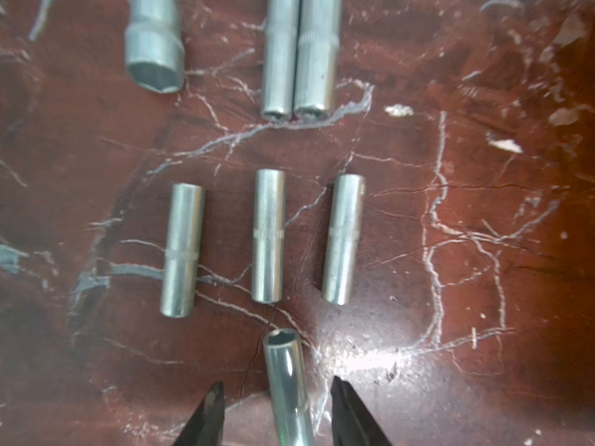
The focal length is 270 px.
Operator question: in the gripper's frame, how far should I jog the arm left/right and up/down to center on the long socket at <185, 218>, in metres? left by 0.033, up by 0.051
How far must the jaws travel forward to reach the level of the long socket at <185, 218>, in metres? 0.027
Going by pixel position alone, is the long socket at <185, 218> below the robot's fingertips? no
